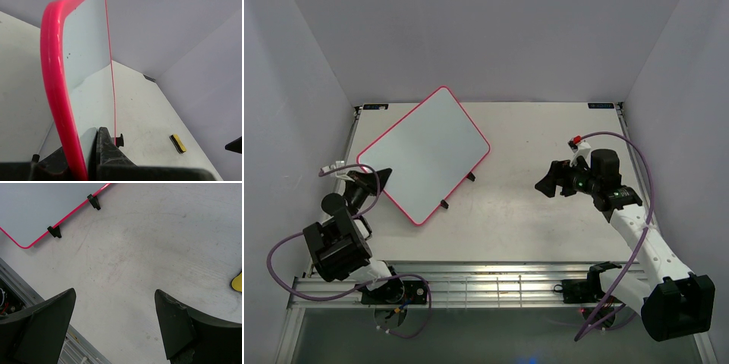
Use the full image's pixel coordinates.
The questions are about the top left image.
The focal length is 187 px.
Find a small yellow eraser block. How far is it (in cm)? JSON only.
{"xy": [178, 143], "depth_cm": 67.2}
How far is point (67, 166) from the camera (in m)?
0.073
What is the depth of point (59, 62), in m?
0.057
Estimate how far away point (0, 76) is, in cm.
33.9
